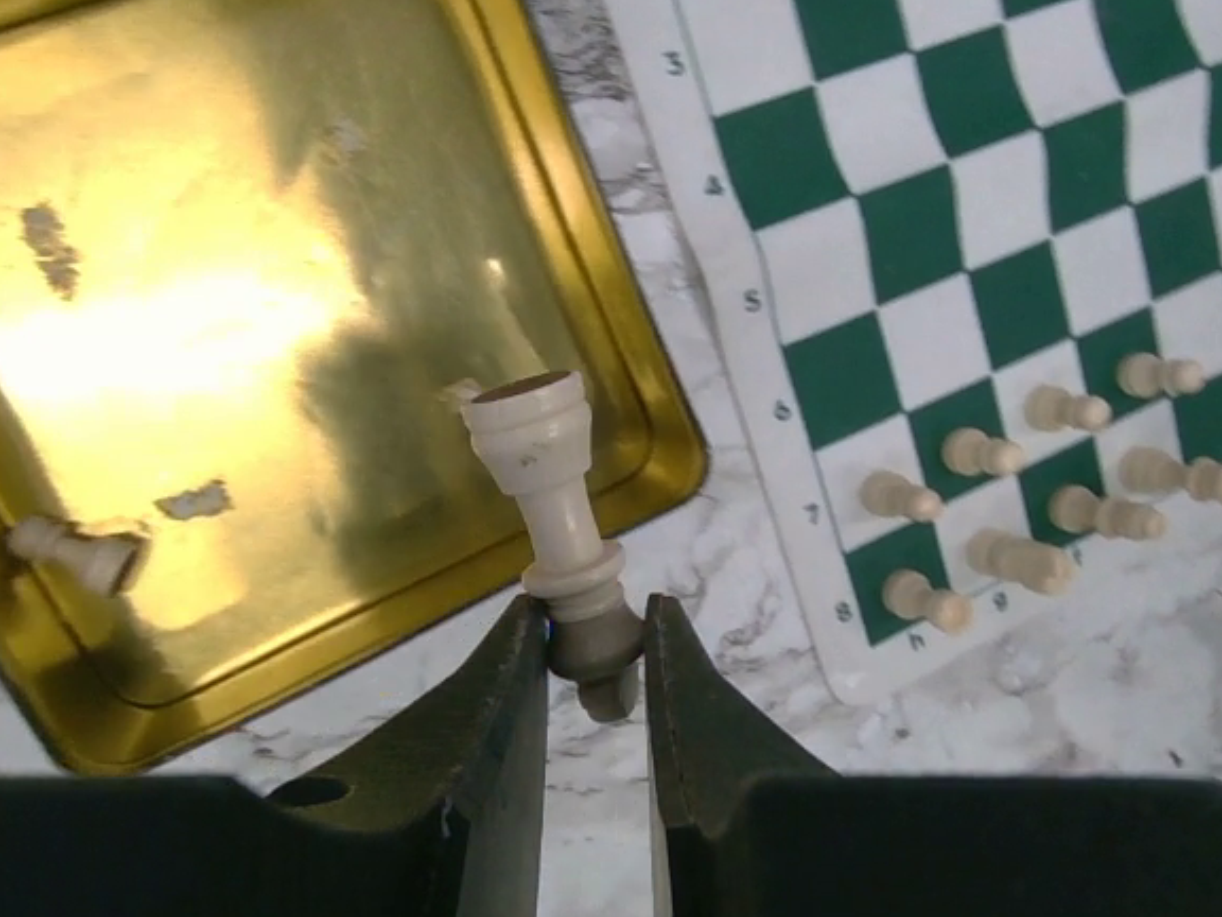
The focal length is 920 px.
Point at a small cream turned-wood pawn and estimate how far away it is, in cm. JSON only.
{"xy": [917, 599], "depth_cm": 30.7}
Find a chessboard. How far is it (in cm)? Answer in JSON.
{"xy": [1074, 234], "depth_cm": 32.4}
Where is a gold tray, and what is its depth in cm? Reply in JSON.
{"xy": [155, 221], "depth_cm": 23.6}
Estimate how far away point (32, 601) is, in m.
0.229
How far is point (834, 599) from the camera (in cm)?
31.7
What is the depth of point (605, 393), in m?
0.278
